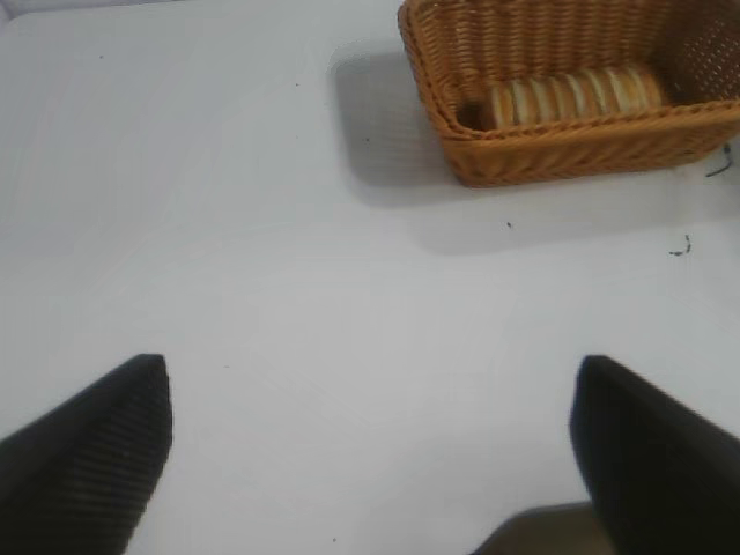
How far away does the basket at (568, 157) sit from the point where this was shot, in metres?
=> It's roughly 0.413 m from the lens.
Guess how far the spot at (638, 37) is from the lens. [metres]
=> Approximately 0.503 m.
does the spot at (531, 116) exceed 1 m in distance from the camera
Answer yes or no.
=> No
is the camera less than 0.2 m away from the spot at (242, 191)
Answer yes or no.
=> No
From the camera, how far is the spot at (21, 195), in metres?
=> Looks like 0.453 m.
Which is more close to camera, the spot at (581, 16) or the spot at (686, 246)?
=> Closer: the spot at (686, 246)
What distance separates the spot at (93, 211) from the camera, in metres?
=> Close to 0.444 m.
